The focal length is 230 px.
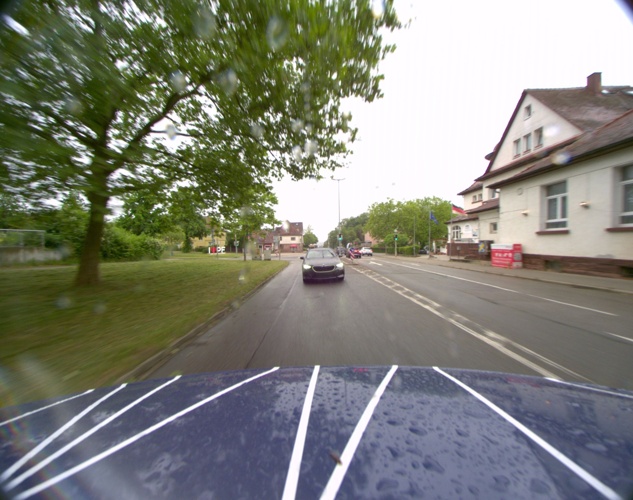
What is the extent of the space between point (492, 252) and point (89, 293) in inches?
821

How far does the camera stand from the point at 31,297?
629cm

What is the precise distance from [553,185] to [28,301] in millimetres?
21045

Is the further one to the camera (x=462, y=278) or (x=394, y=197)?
(x=394, y=197)

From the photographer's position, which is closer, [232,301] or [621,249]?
[232,301]

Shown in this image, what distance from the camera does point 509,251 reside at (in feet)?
44.4

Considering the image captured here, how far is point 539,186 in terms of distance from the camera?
12.2m

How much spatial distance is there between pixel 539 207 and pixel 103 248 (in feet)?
92.6

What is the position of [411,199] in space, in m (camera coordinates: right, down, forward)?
(19.75, -10.57, 48.03)

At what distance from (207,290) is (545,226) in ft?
54.7

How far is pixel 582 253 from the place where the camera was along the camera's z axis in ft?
33.5

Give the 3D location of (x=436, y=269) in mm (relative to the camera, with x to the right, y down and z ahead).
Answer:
(7831, 1300, 14996)

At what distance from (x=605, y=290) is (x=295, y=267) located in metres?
16.4

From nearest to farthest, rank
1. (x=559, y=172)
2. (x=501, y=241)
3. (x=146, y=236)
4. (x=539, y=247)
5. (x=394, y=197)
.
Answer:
(x=559, y=172) → (x=539, y=247) → (x=501, y=241) → (x=146, y=236) → (x=394, y=197)

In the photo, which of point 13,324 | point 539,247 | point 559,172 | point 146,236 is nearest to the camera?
point 13,324

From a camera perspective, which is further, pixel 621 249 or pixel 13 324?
pixel 621 249

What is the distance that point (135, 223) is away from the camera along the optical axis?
30162 mm

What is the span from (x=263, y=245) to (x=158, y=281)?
61548mm

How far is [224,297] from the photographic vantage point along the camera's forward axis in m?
7.31

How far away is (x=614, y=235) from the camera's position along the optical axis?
906 cm

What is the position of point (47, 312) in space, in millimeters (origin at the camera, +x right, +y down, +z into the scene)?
(-6006, 1403, 5165)

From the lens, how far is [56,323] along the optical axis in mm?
4624

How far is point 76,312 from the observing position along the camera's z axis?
5.45m
